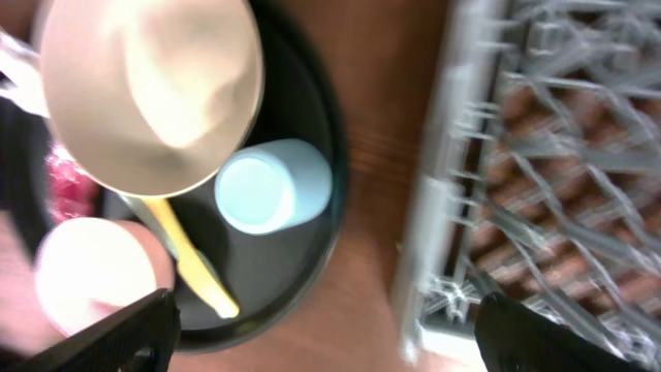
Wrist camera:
* **width across the white cup at x=274, y=179 (centimetres):** 6
* **further back: the white cup at x=274, y=179 or the yellow utensil:** yellow utensil
